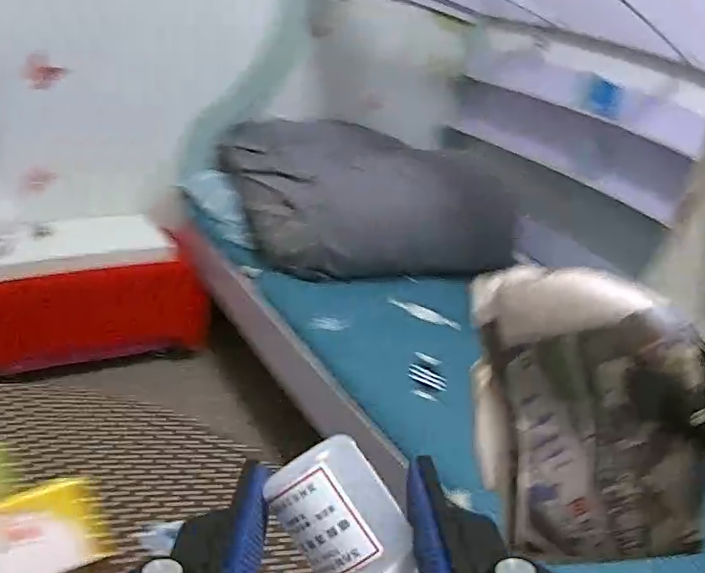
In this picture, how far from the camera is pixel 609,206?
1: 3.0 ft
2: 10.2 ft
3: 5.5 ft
3
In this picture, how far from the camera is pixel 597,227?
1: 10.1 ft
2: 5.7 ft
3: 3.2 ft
2
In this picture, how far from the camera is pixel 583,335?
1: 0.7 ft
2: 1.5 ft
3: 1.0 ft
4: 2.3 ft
1
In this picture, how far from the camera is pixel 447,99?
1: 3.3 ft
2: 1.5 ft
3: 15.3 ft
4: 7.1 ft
4
